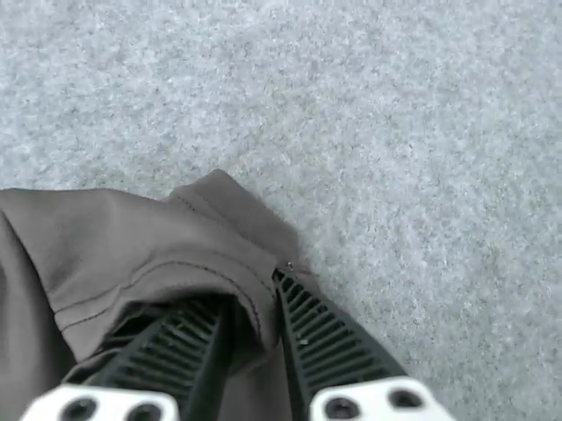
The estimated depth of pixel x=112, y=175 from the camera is 20 cm.
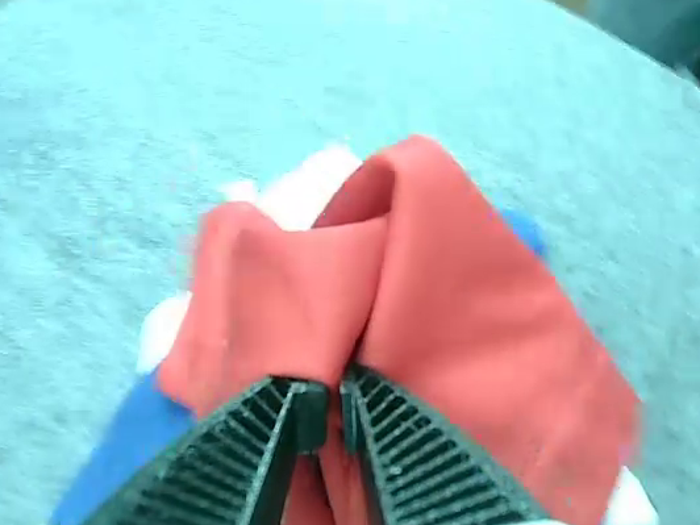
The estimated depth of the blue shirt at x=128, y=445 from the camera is 23 cm.
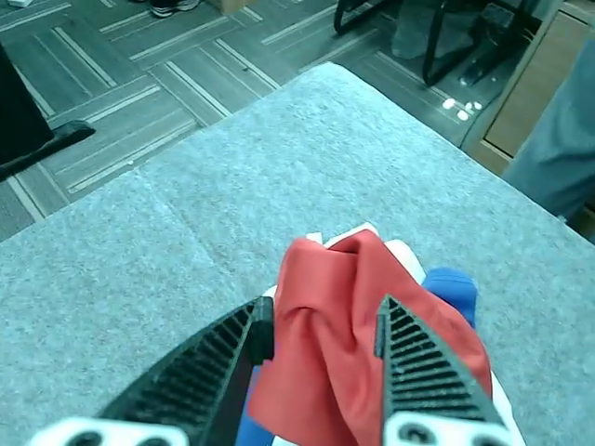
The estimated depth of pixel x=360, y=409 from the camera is 23 cm.
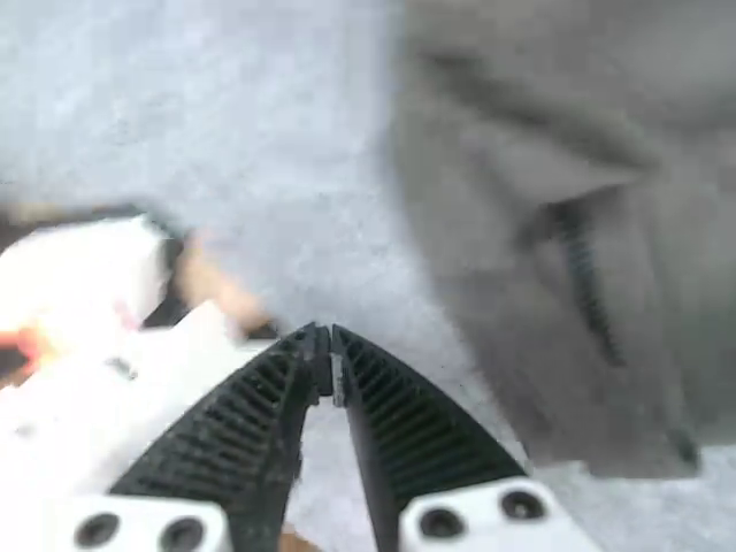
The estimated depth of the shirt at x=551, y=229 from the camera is 12 cm.
